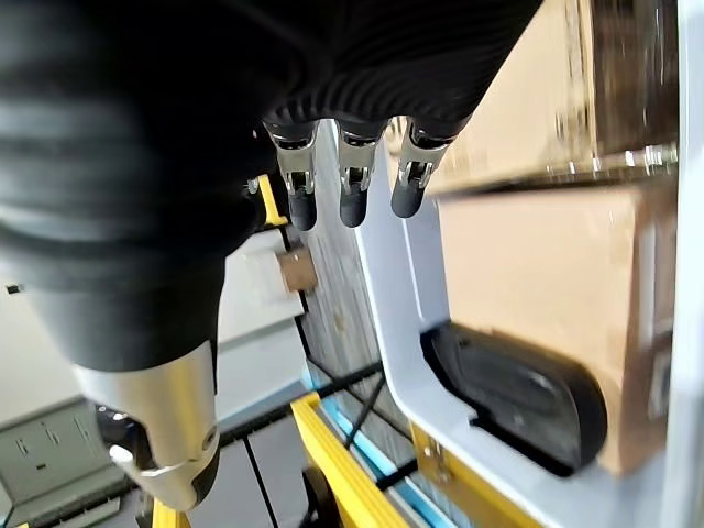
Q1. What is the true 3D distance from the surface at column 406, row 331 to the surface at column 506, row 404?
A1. 168mm

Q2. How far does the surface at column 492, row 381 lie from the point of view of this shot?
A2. 411mm

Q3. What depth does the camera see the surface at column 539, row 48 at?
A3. 243mm

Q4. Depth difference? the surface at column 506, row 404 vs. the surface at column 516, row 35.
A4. 335mm

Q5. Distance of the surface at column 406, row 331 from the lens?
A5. 524mm

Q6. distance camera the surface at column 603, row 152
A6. 240mm

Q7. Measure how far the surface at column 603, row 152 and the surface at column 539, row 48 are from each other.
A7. 88mm

